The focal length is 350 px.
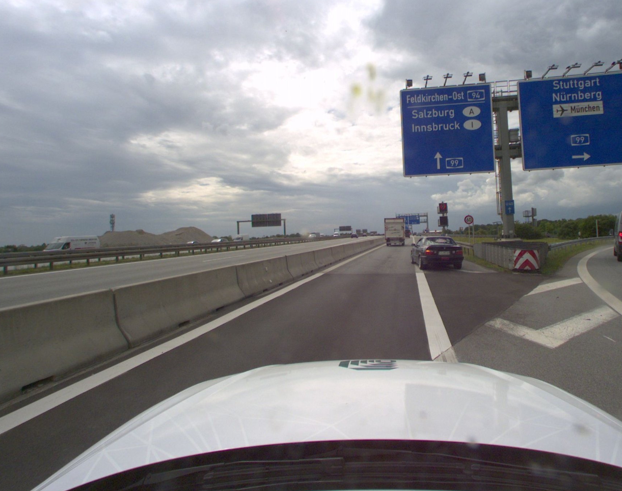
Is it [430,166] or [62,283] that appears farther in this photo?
[430,166]

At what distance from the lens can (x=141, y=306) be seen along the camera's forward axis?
18.9 ft

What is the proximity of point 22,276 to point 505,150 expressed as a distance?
2545 centimetres

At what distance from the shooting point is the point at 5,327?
13.3ft

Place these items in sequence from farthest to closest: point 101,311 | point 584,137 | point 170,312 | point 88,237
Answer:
point 88,237 > point 584,137 > point 170,312 > point 101,311

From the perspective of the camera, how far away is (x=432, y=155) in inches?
834

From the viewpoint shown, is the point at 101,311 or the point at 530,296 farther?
the point at 530,296

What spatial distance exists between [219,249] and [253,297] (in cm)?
3198

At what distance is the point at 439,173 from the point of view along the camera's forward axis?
2110 centimetres

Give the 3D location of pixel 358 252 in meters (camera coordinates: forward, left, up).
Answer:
(26.70, -3.82, -0.50)

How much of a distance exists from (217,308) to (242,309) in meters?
0.48

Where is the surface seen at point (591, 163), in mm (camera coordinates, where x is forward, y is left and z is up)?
(18777, -17026, 4901)

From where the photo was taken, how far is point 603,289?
806cm

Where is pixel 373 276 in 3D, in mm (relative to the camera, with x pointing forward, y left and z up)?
(12038, -2236, -1073)

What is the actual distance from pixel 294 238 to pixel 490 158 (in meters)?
41.0

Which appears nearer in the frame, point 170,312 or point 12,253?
point 170,312

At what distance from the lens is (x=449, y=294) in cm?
806

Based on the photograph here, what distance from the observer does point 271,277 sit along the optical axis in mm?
10541

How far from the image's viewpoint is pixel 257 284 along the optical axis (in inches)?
375

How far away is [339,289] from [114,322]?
5.60m

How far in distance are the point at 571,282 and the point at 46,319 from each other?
1144 centimetres

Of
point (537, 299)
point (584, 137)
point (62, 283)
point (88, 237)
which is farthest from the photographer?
point (88, 237)

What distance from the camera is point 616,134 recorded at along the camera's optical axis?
1835 centimetres
